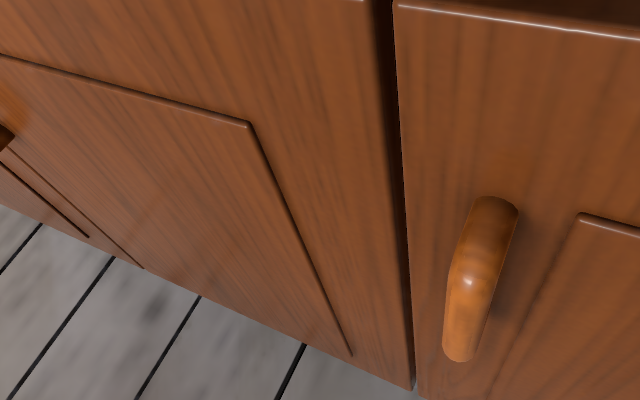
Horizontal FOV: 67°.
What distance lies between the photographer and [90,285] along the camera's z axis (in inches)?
34.15

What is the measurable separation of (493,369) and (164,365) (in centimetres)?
55.9

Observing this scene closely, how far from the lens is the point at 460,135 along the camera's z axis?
0.169 meters

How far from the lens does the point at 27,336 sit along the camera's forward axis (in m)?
0.833

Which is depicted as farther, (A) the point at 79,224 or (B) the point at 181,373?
(B) the point at 181,373

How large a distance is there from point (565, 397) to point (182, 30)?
0.326 metres

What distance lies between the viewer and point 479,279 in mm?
179

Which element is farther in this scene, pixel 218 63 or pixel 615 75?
pixel 218 63

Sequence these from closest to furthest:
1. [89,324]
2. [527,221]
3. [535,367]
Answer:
[527,221]
[535,367]
[89,324]

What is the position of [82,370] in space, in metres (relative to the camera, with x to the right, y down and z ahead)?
(-0.380, 0.272, 0.780)

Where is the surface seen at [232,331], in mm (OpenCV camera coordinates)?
(-138, 208, 770)

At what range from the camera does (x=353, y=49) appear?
0.159m

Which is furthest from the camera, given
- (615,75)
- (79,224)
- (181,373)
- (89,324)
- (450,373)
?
(89,324)

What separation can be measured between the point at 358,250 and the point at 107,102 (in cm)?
16.7

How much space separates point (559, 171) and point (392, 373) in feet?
1.378

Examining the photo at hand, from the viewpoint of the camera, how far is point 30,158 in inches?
18.97

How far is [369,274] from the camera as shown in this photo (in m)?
0.319

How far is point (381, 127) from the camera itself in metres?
0.187

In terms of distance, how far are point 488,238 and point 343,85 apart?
0.077 meters

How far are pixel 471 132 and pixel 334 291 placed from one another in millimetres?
241

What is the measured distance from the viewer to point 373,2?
0.471 ft

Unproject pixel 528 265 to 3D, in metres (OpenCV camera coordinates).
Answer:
(0.094, 0.029, 0.219)

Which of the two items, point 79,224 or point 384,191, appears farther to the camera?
point 79,224
